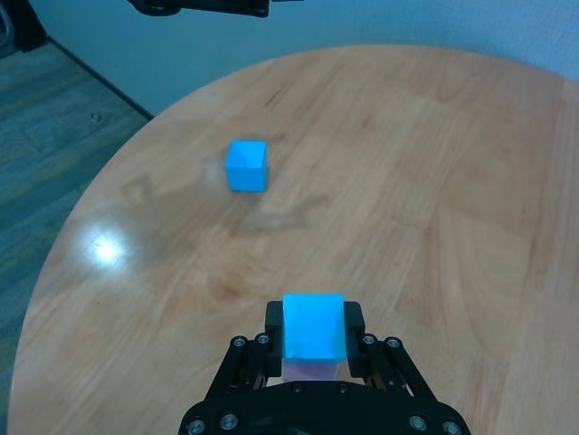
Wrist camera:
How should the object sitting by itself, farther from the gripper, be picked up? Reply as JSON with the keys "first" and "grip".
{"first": "set down the block already between the fingers", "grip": "close the fingers on two opposite flat sides"}
What depth would a depth sensor at the camera report for the light blue block @ 313,324 in cm? Format: JSON
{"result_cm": 15.9}
Estimate the distance between the camera and the point at 562,129. Report lengths in cm. Format: JSON
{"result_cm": 34.6}
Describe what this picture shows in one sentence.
A black gripper has a blue block between its fingers above a light wooden table with a rounded edge, and another blue block sits farther away on the table.
Do you think the point at 363,271 or the point at 37,262 is closer to the camera? Format: JSON
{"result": "point at 363,271"}
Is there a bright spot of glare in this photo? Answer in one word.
Yes
